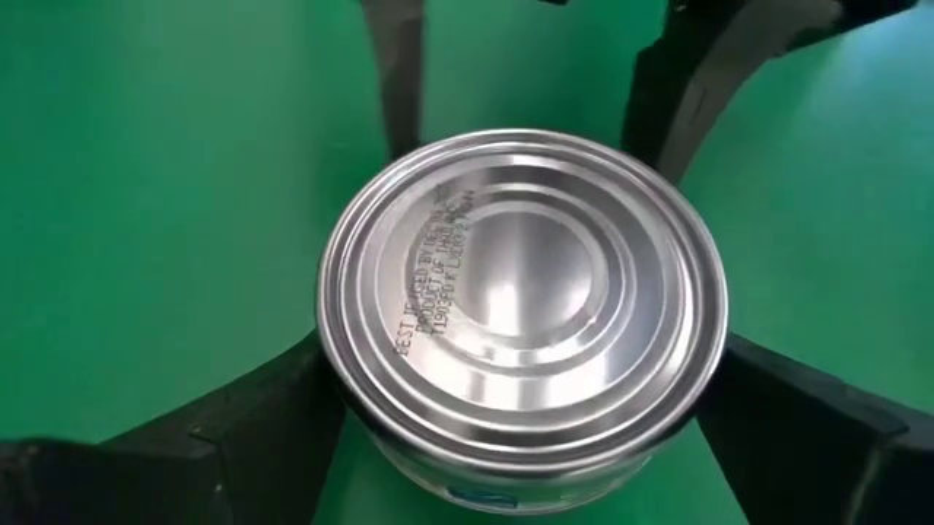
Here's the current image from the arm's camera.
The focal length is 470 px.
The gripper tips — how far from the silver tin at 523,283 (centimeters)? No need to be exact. 2cm away.
